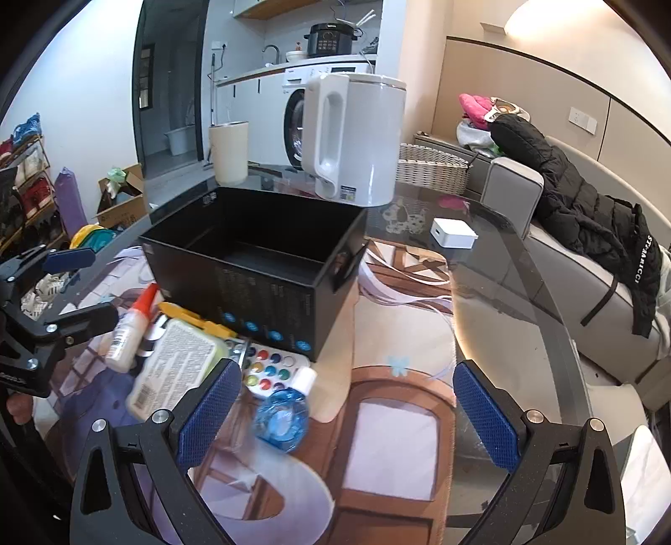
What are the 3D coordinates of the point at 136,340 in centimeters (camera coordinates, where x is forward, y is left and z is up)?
(14.2, 15.8, -3.7)

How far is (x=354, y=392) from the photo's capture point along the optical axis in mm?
169

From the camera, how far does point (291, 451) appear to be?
0.13 metres

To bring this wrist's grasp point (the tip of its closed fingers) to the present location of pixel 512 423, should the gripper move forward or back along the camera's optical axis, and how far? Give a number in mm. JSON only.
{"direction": "back", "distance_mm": 68}

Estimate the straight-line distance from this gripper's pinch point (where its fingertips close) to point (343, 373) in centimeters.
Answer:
5.5

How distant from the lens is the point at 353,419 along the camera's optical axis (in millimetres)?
154

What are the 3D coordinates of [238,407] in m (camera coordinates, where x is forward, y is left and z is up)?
(0.149, 0.073, -0.078)

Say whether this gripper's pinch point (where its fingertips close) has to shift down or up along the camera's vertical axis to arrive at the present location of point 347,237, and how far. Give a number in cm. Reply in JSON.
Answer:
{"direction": "up", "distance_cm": 7.4}

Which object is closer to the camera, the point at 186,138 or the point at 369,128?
the point at 369,128

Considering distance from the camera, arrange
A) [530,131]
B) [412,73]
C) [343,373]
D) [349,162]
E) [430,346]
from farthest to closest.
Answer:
1. [412,73]
2. [530,131]
3. [349,162]
4. [430,346]
5. [343,373]

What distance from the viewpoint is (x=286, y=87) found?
3.706ft

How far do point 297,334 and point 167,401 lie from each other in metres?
0.10

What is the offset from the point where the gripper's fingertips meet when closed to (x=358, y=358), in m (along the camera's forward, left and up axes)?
(0.061, -0.007, -0.015)

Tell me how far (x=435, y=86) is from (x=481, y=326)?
1564mm

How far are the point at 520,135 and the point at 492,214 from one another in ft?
1.88

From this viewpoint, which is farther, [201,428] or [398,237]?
[398,237]

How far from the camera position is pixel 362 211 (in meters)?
0.21

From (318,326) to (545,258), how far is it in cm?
83.7

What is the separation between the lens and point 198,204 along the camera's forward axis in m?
0.23

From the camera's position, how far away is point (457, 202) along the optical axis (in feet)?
1.62

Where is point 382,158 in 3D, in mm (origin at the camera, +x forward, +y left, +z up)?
(366, -54, 208)

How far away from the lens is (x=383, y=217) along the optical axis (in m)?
0.38

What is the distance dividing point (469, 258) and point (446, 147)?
100.6 centimetres

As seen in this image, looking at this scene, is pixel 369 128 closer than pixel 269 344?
No

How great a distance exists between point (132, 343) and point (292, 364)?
125 mm

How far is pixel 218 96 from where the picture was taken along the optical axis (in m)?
1.66

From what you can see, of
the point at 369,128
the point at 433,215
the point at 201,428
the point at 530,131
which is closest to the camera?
the point at 201,428
